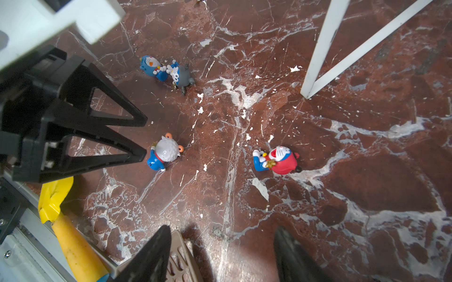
If the gripper moved right, as seen from its wrist camera, would that carry it toward the grey toy at [179, 72]?
no
With columns numbered from the left edge, is the column shift that would bring the blue-headed toy at [151, 67] to the centre negative or positive?
positive
